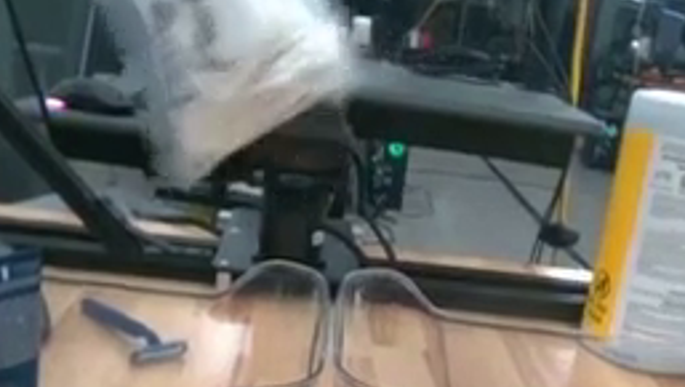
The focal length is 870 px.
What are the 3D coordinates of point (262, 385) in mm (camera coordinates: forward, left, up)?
(565, 53, -128)

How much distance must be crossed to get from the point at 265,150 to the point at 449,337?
21.9 centimetres

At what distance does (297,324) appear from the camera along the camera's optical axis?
27.36 inches

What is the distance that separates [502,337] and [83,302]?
342 millimetres

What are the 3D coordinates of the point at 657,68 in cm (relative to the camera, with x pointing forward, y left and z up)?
(502.9, -181.8, 71.2)

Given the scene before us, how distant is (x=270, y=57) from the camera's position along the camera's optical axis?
335 millimetres

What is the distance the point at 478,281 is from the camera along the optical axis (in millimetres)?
837

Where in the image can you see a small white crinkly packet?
(227, 28)

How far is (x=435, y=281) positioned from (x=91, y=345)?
341 mm

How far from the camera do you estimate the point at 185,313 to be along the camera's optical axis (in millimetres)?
687

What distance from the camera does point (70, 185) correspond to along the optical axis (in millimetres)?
754

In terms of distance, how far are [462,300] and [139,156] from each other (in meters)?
0.55

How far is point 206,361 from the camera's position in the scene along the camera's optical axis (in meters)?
0.60

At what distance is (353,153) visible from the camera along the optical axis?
74.4cm

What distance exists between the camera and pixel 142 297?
71.1 cm
